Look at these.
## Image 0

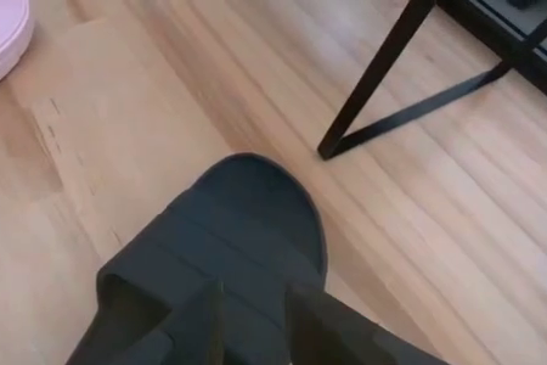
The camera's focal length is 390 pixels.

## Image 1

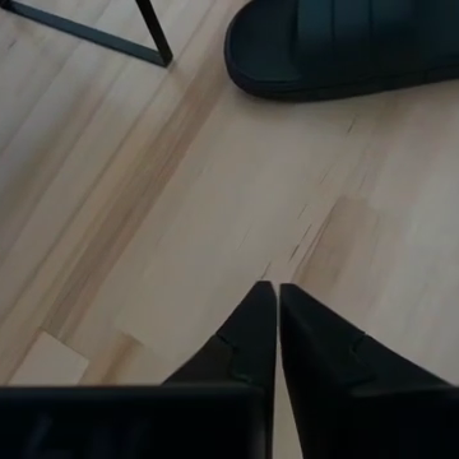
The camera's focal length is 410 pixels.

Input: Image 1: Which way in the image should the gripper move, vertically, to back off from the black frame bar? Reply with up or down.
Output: Down
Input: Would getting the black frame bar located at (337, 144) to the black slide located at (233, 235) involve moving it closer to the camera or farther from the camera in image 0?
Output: Closer
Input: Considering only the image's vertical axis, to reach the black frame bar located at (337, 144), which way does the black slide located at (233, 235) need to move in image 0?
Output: Up
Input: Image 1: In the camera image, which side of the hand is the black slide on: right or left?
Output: Right
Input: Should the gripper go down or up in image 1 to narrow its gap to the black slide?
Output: Up
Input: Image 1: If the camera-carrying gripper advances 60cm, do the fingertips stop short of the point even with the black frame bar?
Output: No
